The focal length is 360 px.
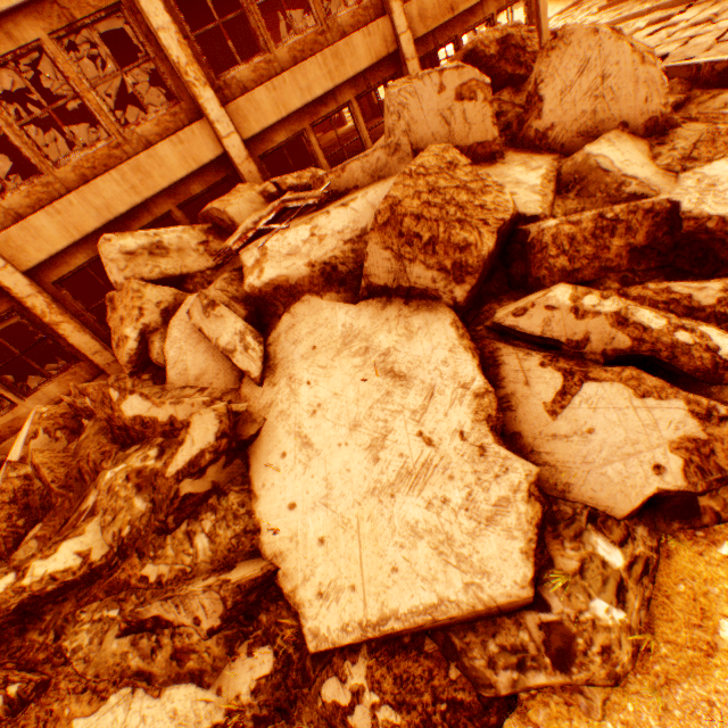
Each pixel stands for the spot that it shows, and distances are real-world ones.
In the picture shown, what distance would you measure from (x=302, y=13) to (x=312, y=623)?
82.2ft

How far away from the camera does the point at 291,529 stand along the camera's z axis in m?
3.51

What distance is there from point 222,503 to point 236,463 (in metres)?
0.42

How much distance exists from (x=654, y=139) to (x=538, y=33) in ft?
27.8

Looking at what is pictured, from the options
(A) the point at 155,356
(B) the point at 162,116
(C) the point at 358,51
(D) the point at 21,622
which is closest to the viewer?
(D) the point at 21,622

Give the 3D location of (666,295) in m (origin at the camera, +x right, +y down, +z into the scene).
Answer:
(2.87, -0.65, 3.46)

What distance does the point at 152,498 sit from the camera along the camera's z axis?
3.83 metres

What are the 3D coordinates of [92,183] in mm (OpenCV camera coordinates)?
(-5159, -3428, 6922)

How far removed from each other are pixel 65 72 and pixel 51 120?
757 cm

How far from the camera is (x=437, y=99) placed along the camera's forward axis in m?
4.93

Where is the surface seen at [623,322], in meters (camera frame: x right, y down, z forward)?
(2.24, -0.36, 3.13)

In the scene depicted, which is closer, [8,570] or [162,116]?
[8,570]

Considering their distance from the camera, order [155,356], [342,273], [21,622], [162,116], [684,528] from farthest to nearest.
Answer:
[162,116] → [155,356] → [342,273] → [21,622] → [684,528]

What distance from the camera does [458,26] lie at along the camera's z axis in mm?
9508

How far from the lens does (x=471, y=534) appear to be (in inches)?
111

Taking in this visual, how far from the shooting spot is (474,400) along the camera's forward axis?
332 cm

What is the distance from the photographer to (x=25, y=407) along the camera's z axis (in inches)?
308

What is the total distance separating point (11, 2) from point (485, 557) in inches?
392

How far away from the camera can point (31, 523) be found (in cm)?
451

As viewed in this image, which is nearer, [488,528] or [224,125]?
[488,528]

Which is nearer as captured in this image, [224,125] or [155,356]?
[155,356]

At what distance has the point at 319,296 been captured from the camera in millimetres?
5051

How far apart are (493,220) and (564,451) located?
7.98 ft
